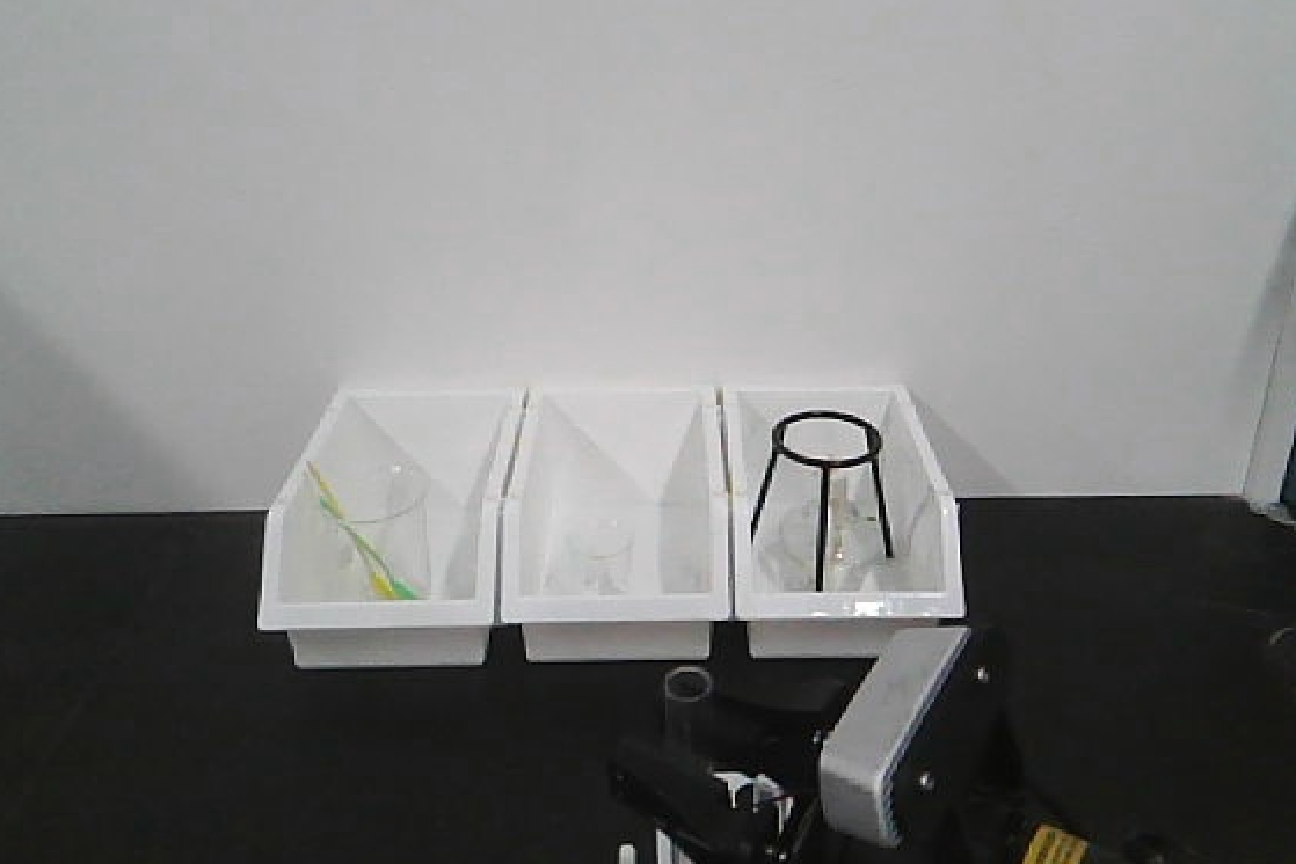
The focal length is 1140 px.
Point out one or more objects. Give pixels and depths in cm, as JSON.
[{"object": "black wire tripod stand", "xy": [828, 441], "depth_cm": 95.7}, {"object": "small clear glass beaker", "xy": [606, 545], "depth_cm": 91.7}, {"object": "large clear glass beaker", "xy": [381, 508], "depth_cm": 95.7}, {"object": "clear glassware under tripod", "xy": [784, 547], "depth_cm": 92.0}, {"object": "yellow green stirring rod", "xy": [388, 582], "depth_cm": 86.2}]
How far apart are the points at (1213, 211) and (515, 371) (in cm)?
57.6
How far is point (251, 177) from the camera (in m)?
0.876
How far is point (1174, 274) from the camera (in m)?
0.932
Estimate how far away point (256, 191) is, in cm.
88.0
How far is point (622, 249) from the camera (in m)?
0.902
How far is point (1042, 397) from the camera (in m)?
0.964
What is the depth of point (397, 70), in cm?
84.1
